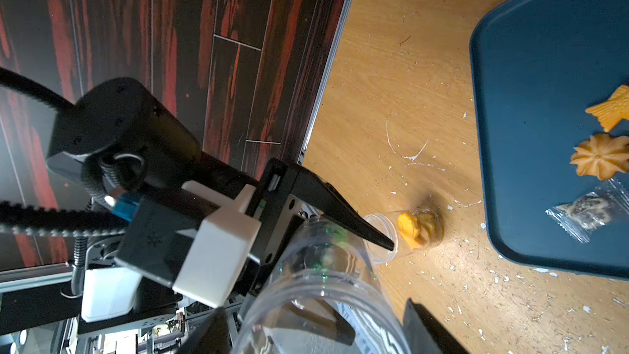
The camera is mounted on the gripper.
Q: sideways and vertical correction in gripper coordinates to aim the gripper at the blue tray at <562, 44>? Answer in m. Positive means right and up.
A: (0.276, 0.097)
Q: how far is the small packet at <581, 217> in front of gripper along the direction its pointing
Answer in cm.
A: 14.9
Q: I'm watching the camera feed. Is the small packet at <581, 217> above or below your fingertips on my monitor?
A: above
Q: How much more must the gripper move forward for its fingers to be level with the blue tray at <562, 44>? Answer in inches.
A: 9.6
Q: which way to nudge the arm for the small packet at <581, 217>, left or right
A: right
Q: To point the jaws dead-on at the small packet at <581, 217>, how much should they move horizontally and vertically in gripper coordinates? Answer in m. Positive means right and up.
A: (0.280, -0.055)
